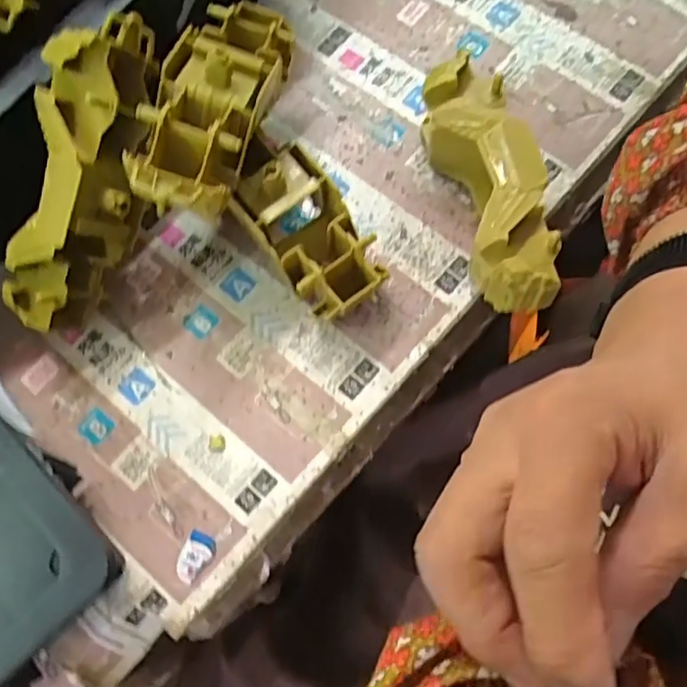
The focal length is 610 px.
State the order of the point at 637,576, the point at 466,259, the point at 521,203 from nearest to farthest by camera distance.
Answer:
the point at 637,576 < the point at 521,203 < the point at 466,259

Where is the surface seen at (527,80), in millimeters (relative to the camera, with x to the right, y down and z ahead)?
(127, -180, 456)

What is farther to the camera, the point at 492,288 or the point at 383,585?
the point at 383,585

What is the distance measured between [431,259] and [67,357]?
0.822ft

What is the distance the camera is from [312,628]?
1.620 feet

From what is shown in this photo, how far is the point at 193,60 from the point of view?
0.37 meters

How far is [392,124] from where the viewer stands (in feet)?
1.47

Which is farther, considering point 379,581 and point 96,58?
point 379,581

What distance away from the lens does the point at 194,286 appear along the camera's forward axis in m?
0.42

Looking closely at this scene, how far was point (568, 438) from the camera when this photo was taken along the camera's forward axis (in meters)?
0.18

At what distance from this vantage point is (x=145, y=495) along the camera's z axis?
14.48 inches

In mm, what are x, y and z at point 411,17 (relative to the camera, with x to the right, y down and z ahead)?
(48, -231, 473)

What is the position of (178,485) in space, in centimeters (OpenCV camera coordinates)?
(-10.3, 8.8, 36.7)

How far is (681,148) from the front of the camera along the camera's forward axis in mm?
286

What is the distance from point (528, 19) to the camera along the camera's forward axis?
46.8cm

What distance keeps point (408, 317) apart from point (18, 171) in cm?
25.2

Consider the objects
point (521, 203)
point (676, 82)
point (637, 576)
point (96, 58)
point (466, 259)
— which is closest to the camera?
point (637, 576)

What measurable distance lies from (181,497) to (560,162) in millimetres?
331

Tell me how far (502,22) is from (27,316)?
38.1 cm

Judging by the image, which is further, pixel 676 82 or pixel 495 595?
pixel 676 82

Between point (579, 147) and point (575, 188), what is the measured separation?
0.092 ft

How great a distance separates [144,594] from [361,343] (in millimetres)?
204

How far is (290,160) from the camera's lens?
39.8 centimetres
